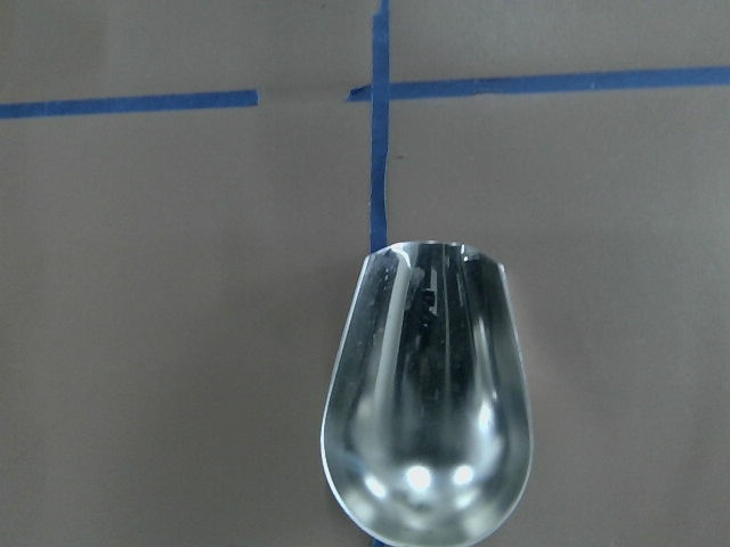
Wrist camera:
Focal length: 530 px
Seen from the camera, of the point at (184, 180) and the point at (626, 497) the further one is the point at (184, 180).
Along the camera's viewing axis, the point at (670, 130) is 10.9 in out.
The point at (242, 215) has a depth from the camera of 12.2 in.
